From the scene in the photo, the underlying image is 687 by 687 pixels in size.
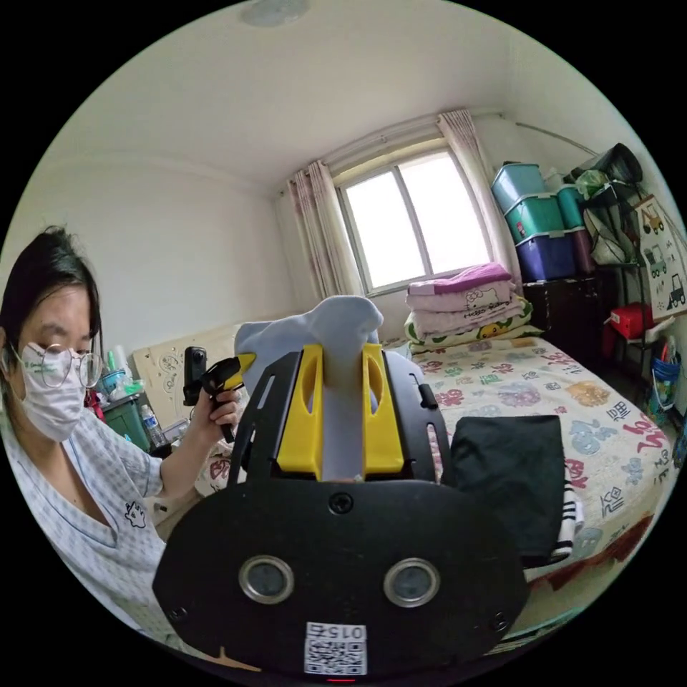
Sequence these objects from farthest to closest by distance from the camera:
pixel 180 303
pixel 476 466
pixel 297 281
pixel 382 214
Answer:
pixel 297 281, pixel 382 214, pixel 180 303, pixel 476 466

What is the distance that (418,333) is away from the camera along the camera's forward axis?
1.380 meters

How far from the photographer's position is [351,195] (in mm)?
2223

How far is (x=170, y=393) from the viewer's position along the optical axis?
1114 mm

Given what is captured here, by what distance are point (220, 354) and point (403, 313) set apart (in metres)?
1.870

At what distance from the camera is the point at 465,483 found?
1.112ft

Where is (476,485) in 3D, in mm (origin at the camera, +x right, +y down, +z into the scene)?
(281, 293, 315)

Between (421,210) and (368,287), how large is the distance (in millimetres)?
1139

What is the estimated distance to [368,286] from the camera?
7.855ft

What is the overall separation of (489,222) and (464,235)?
1.345 ft

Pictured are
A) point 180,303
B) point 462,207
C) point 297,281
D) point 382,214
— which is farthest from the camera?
point 297,281

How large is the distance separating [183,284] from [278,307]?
3.779ft

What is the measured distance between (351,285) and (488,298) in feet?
4.662

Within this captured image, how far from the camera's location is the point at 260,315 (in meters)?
2.093

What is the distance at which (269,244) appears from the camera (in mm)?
2350

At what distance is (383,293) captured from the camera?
7.259 ft

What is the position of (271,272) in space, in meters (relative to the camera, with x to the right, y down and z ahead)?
(-0.919, -0.951, 2.338)

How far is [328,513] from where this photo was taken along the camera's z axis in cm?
4.1

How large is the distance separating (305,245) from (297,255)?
0.213 m

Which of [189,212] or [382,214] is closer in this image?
[189,212]

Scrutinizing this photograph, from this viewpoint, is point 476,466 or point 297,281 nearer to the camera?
point 476,466

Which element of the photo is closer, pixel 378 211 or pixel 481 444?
pixel 481 444

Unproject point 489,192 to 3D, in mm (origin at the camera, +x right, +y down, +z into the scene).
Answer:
(1366, -1457, 1255)
